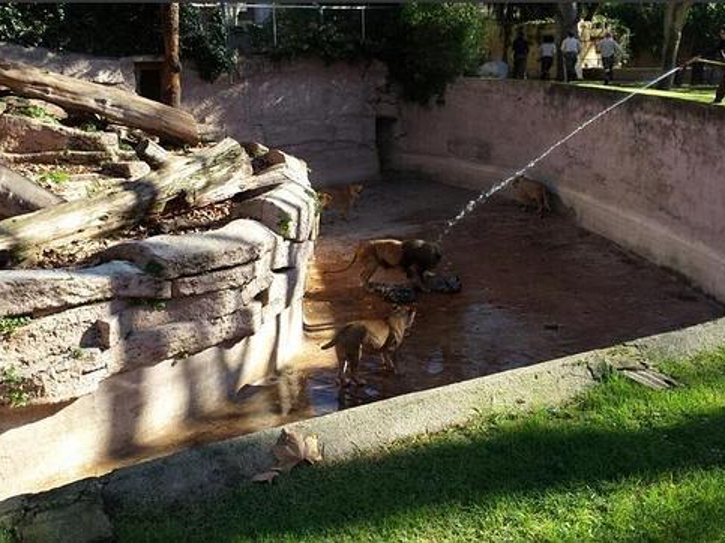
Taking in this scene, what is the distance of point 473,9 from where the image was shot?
21256mm

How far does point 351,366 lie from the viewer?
29.7 ft

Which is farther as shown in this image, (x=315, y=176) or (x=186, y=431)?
(x=315, y=176)

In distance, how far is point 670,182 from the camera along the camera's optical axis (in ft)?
46.8

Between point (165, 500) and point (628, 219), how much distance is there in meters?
12.6

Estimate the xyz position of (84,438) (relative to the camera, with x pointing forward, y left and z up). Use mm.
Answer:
(7509, 2255, -1359)

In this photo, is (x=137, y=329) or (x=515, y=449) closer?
(x=515, y=449)

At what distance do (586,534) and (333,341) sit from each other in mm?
5276

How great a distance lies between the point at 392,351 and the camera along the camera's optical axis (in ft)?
32.3

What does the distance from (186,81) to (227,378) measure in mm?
12174

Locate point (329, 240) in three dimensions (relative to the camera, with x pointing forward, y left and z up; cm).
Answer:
(1659, 59, 55)

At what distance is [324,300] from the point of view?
12.7 metres

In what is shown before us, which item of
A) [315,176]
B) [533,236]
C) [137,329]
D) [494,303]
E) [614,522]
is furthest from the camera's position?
[315,176]

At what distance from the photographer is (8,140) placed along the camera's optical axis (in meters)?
12.9

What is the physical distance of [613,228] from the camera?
15865mm

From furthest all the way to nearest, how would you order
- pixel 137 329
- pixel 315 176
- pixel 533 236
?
pixel 315 176, pixel 533 236, pixel 137 329

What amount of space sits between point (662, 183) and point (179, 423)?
364 inches

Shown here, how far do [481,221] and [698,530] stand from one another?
46.1 feet

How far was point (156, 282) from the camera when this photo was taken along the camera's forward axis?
7.54 meters

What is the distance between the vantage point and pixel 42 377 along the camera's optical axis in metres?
6.98

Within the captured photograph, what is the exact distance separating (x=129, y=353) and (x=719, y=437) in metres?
4.69

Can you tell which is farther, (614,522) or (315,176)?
(315,176)

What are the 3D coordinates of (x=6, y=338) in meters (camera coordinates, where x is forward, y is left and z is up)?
(6.74, 2.60, -0.49)
